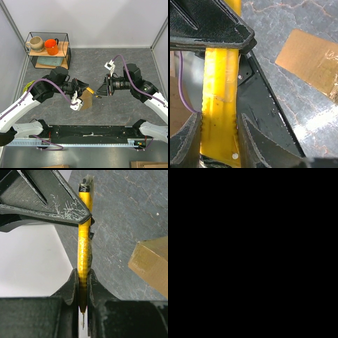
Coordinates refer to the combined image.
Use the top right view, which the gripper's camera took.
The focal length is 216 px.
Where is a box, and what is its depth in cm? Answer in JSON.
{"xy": [329, 73], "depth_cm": 22.3}
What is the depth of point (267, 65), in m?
0.512
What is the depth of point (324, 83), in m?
0.225
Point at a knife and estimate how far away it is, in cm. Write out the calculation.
Position in the image: (222, 103)
Opposite edges: (201, 115), (236, 115)
Span in pixels = 236 - 201 = 35 px
True span ≈ 2.3 cm
Depth = focal length × true span / span in pixels = 216 × 2.3 / 35 = 14.2 cm
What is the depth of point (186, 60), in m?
0.763
